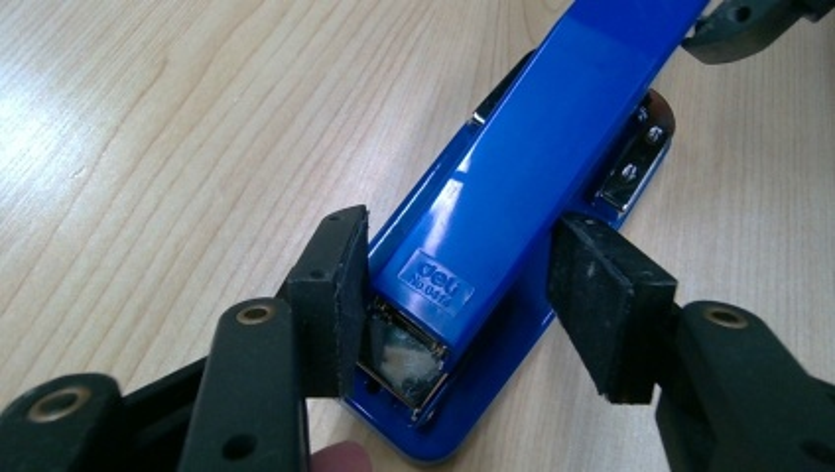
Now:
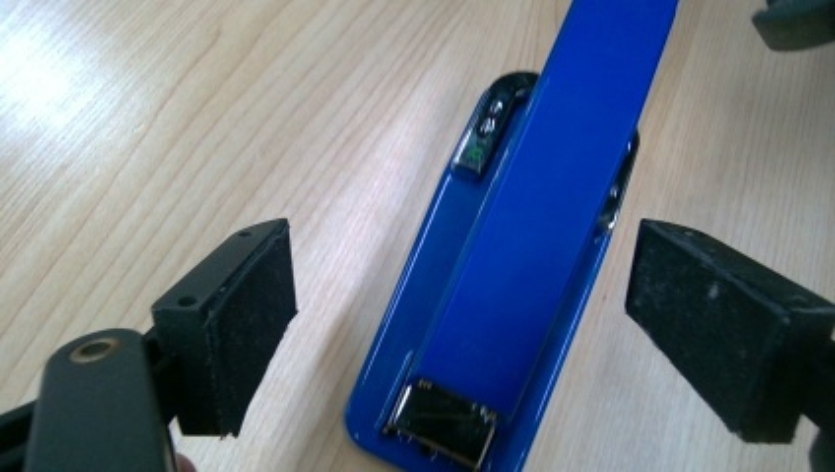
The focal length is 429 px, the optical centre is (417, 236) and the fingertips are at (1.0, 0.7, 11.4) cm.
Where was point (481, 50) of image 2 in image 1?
[451, 56]
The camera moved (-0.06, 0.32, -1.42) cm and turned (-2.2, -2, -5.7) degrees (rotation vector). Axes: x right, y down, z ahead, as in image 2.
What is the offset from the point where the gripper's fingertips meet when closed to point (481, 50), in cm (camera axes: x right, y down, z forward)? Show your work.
Same point in image 1: (451, 56)
Lens distortion: small
Corrected for the turn = (451, 56) rotated by (2.2, 2, 5.7) degrees = (486, 41)
Disparity in y = 41 − 50 = -9 px, too small to triangulate
Depth ≈ 17.2 cm
Right of the camera = (x − centre x) × depth / focal length = (481 − 417) × 17.2 / 429 = 2.6 cm
Down from the camera = (y − centre y) × depth / focal length = (50 − 236) × 17.2 / 429 = -7.5 cm
Offset = (right, down, depth) − fingertips = (2.6, -7.5, 17.2) − (1.0, 0.7, 11.4) = (1.6, -8.2, 5.8) cm
Between the fingers? no
